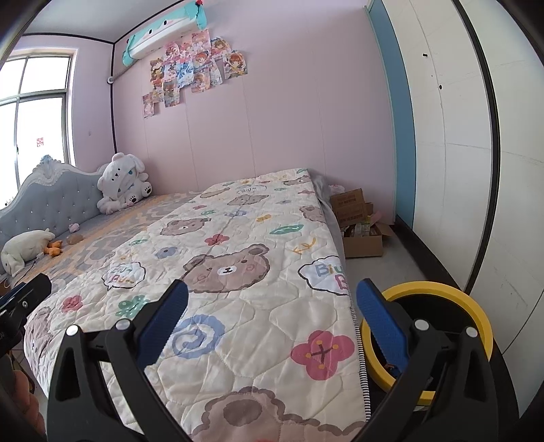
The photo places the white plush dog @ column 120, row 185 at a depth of 171.3 cm.
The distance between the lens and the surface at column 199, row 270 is 48.6 cm.
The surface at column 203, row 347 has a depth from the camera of 25.8 cm.
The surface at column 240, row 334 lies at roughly 28.3 cm from the camera.
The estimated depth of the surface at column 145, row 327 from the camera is 6.5 cm.
